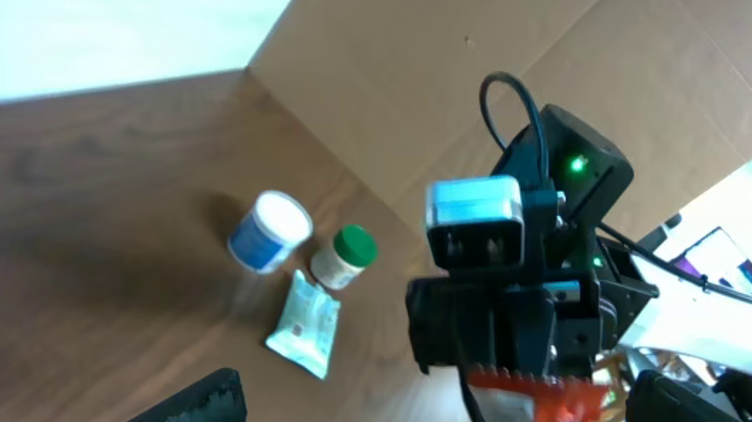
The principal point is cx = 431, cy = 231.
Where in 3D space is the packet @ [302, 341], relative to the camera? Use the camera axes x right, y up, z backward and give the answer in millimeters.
[-160, -136, -565]
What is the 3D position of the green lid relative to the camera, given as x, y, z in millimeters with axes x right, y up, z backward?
[-113, -19, -667]
